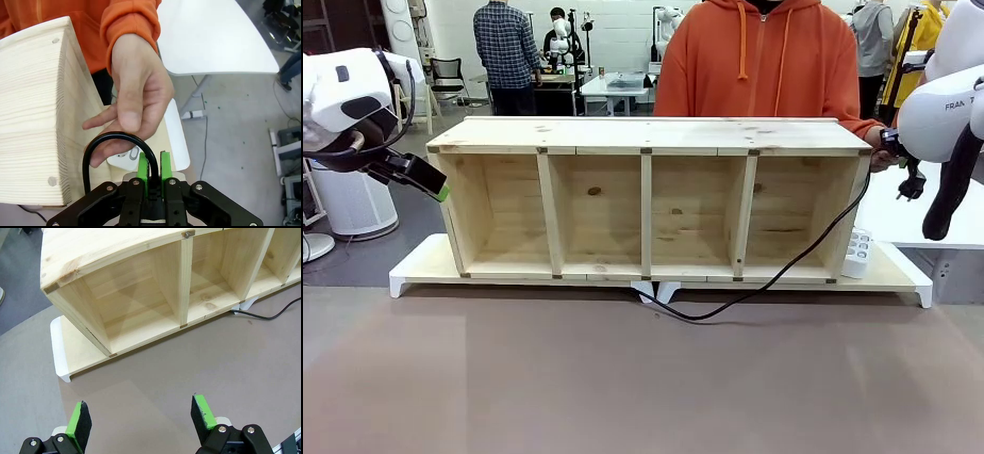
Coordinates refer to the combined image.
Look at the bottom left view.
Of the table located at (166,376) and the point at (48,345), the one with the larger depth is the point at (48,345).
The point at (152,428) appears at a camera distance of 44.0 cm.
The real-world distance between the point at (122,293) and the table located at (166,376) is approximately 27.3 cm.
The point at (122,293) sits 54.6 cm from the camera.
